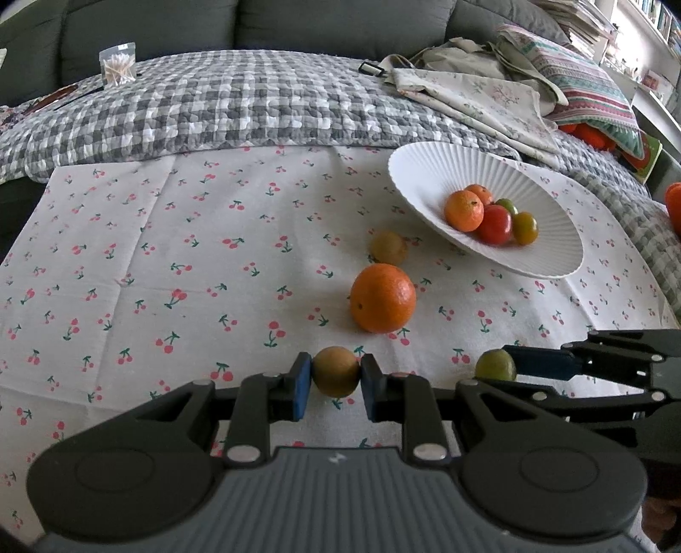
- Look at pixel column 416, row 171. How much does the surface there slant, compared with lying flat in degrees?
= 27
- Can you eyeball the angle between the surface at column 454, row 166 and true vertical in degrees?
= 63
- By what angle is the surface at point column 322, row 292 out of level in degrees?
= 0
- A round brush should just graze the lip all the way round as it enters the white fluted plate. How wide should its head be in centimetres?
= 20.4
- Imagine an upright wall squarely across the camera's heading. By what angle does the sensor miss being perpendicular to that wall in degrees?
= 41
